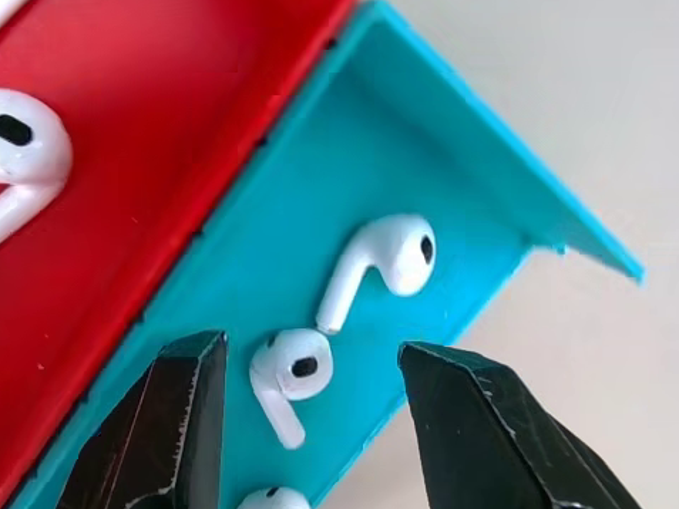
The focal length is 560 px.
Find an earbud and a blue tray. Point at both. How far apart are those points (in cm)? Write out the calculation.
Earbud: at (13, 138), depth ≈ 8.8 cm
Blue tray: at (386, 134), depth ≈ 11.2 cm
Difference across the image ≈ 6.4 cm
Depth difference = 11.2 - 8.8 = 2.4 cm
Straight-line distance = √(difference across the image² + depth difference²) = √(6.4² + 2.4²) = 6.8 cm
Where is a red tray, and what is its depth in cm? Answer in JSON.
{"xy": [167, 77], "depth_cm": 9.9}
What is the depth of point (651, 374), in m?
0.161
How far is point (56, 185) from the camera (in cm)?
9.8
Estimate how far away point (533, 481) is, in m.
0.065
